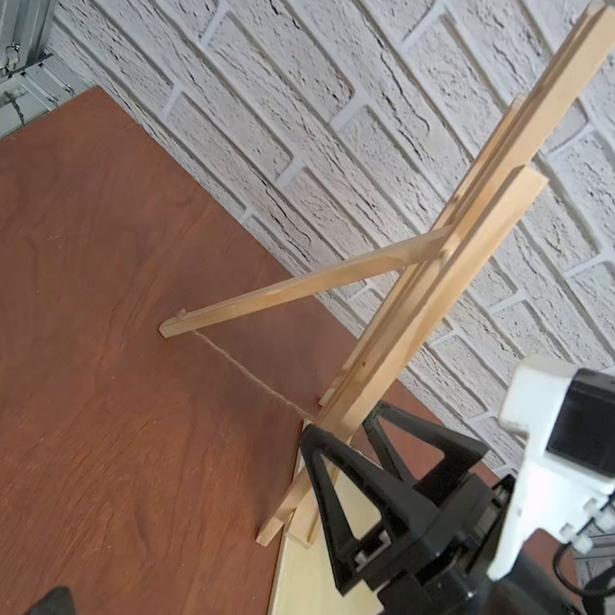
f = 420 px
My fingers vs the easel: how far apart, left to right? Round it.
Right: 10cm.
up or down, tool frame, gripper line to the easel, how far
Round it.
Up: 3cm.
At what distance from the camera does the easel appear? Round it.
25cm.
